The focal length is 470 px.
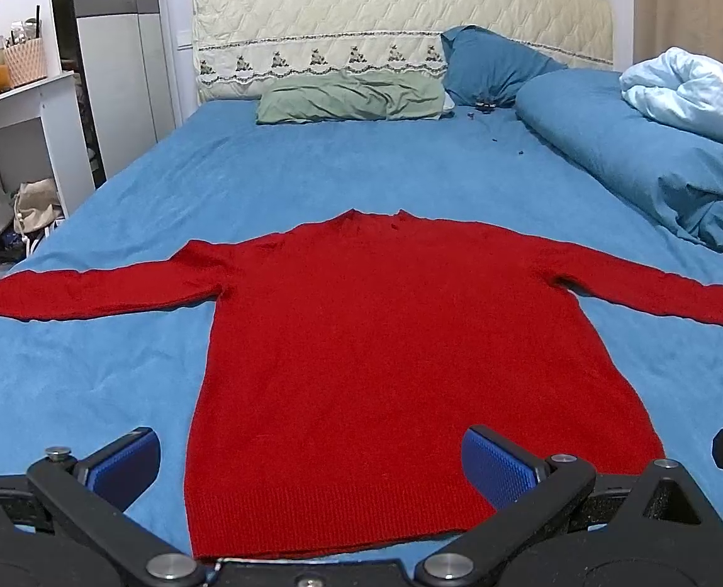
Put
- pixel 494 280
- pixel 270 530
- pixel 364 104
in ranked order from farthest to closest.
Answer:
1. pixel 364 104
2. pixel 494 280
3. pixel 270 530

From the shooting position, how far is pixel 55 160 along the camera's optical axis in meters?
0.954

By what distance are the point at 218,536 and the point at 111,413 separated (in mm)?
141

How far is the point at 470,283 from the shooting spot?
1.673 feet

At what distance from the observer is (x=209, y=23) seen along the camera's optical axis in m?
1.612

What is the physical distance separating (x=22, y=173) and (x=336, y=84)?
100.9 centimetres

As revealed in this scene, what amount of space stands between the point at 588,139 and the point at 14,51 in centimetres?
140.1

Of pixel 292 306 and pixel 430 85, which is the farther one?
pixel 430 85

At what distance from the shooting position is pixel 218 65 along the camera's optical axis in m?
1.681

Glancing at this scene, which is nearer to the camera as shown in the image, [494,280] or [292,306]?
[292,306]

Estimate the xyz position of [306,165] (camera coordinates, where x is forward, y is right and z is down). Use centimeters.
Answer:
(102.6, -12.0, -29.0)

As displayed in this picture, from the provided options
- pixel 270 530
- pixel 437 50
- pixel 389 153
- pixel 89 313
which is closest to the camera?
pixel 270 530

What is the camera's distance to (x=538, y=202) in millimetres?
857

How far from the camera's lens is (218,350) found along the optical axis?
0.384 metres

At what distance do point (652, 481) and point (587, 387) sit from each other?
1.090 feet

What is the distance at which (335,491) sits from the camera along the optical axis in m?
0.276

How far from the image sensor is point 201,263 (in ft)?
1.673

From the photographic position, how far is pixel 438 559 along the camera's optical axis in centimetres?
6.1

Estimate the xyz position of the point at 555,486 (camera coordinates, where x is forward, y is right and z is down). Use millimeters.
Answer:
(83, 40, 38)

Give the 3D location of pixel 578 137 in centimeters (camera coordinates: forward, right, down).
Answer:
(100.3, 52.8, -37.9)

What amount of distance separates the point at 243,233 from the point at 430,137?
28.77 inches

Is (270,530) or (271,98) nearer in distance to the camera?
(270,530)

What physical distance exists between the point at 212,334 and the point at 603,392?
355 mm
